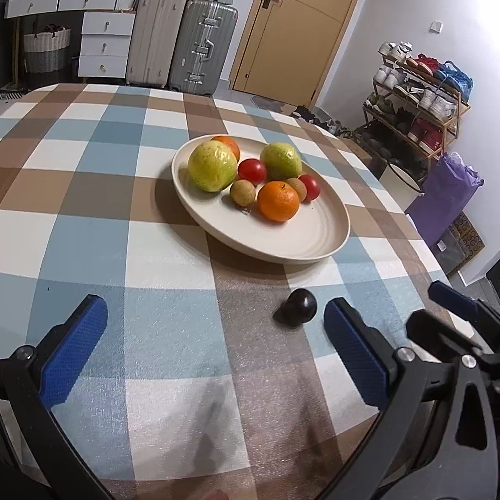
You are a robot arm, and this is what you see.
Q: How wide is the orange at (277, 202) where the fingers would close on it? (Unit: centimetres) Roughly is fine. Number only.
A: 4
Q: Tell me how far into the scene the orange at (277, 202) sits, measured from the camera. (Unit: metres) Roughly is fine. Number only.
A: 0.24
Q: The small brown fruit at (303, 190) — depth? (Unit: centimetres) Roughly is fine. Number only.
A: 27
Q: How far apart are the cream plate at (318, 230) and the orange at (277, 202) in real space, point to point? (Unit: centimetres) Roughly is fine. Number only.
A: 7
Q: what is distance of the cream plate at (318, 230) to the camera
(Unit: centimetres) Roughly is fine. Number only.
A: 27
